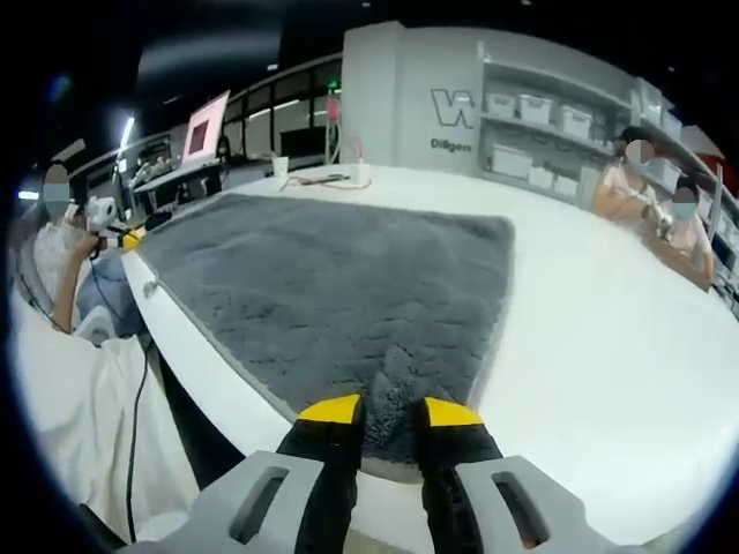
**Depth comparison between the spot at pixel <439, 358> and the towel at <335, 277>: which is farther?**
towel at <335, 277>

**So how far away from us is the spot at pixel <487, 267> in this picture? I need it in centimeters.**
24.1

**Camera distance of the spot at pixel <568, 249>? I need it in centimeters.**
32.6

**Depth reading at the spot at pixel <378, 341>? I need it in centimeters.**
14.8

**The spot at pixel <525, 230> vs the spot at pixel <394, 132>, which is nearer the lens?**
spot at pixel <525, 230>

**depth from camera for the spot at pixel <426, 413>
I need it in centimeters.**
9.0

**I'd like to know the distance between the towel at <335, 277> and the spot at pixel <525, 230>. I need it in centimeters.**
35.9

